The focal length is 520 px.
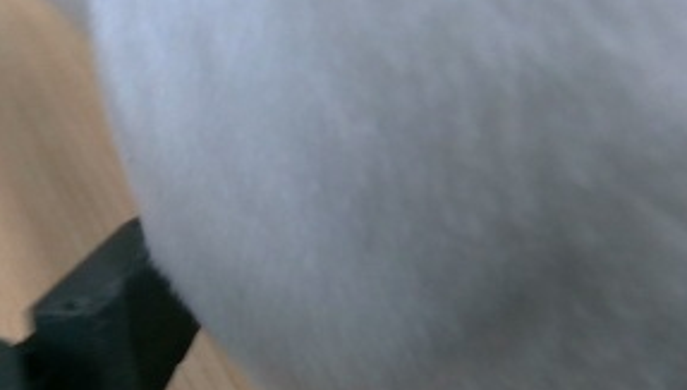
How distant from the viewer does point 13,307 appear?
0.178 meters

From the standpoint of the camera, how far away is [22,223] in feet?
0.651

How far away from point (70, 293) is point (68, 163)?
17.3 centimetres

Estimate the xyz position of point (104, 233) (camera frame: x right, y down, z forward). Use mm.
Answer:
(-91, 15, 198)

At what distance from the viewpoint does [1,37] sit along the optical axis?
0.865 ft

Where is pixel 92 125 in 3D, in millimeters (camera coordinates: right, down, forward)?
(-111, -31, 231)

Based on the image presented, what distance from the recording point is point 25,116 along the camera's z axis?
0.761 ft

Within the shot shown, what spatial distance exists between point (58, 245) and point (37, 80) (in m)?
0.098

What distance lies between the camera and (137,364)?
0.068m

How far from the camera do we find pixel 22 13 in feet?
0.909

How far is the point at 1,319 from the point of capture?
0.575ft

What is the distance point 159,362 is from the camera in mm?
74

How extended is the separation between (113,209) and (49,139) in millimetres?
51

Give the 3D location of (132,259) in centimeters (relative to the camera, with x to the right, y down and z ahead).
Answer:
(-2.9, 0.9, 7.3)

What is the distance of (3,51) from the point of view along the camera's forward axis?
0.844 feet
